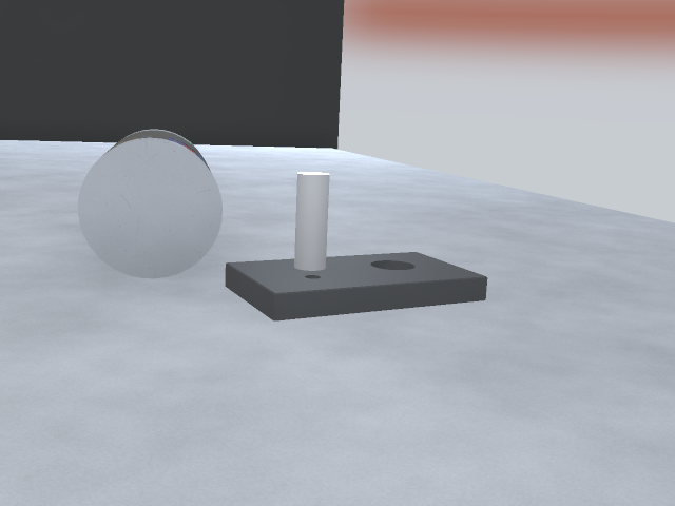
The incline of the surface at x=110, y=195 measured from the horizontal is 90°.
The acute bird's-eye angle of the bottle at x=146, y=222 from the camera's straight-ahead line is 13°.
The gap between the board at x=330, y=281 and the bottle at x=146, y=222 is 1.7 centimeters.
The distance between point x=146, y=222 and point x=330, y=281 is 9.3 centimeters.
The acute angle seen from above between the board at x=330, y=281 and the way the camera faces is 63°.
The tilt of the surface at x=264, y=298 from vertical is 0°.
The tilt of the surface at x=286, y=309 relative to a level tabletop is 90°.
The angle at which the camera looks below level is 11°.
